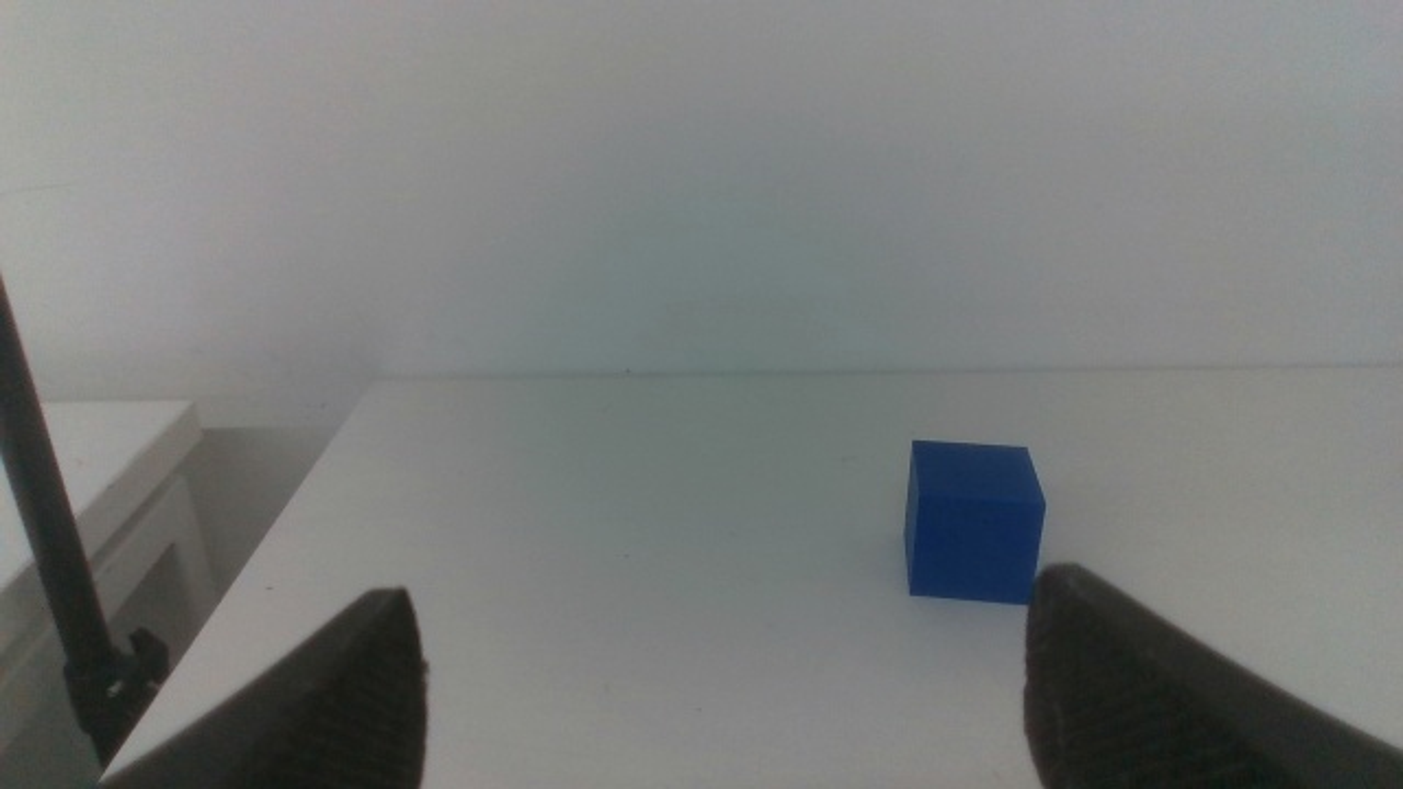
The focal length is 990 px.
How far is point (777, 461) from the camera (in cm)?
54.7
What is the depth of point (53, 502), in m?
0.431
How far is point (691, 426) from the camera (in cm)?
58.9
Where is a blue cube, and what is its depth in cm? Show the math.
Location: (974, 520)
Opposite edges: (967, 598), (981, 445)
Size in the image = √((981 - 967)² + (598 - 445)²) = 154 px
Actual size ≈ 6.7 cm
Distance from the camera = focal length · actual size / size in the image = 990 · 6.7 / 154 = 43.1 cm
